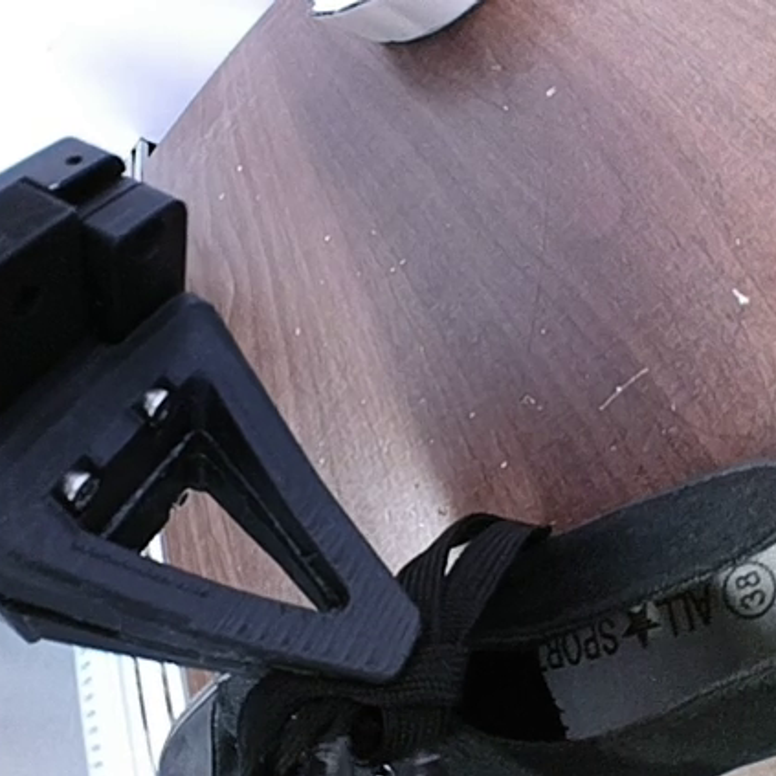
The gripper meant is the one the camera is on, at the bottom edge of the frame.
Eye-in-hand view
Q1. Work out how far left or right the insole is from the claw.
A1. right: 6.2 centimeters

Q2. Distance from the jaw tips to the insole along the approach axis?
A2. 3.6 centimeters

